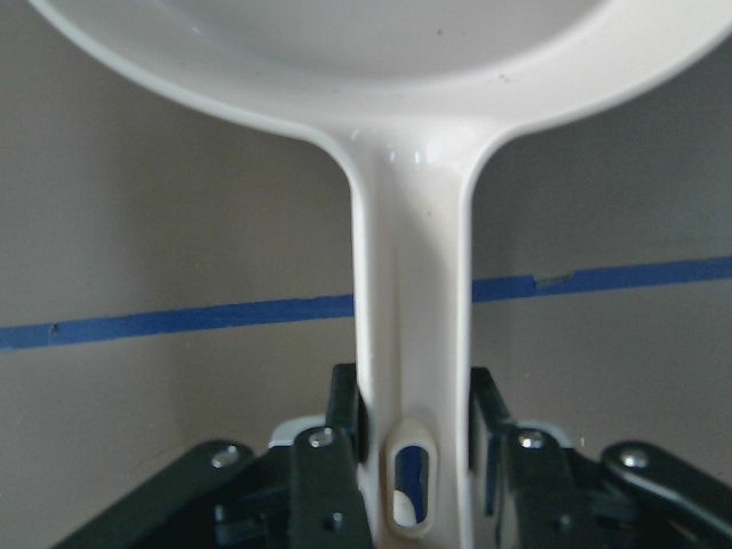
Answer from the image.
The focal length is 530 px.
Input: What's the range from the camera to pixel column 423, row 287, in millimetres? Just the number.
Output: 145
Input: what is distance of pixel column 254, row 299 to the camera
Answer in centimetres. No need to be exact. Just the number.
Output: 21
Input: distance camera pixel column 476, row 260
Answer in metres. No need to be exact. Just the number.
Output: 0.21
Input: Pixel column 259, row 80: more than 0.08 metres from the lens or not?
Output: Yes
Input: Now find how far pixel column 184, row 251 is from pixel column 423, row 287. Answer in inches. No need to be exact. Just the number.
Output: 4
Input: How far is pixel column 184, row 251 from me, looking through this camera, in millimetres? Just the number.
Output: 199
